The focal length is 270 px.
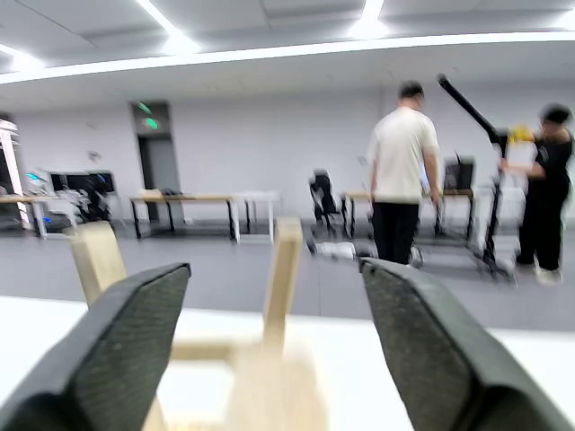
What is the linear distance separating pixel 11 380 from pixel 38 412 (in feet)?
1.535

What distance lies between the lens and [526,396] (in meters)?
0.046

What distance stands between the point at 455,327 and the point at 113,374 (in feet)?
0.245

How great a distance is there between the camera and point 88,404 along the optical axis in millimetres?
53

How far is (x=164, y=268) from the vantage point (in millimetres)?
90

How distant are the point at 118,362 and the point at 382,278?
71 millimetres

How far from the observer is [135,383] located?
0.220 feet

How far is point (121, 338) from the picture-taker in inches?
2.47

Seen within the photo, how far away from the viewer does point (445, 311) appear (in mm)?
62

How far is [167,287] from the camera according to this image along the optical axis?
0.275 ft

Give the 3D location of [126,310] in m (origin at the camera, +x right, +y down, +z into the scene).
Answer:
(-0.037, 0.017, 0.064)

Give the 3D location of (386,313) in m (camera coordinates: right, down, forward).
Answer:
(0.030, 0.023, 0.080)

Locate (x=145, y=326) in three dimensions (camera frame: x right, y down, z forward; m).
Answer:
(-0.036, 0.024, 0.072)

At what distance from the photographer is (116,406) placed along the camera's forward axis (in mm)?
60

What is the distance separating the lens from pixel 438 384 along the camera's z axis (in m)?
0.059
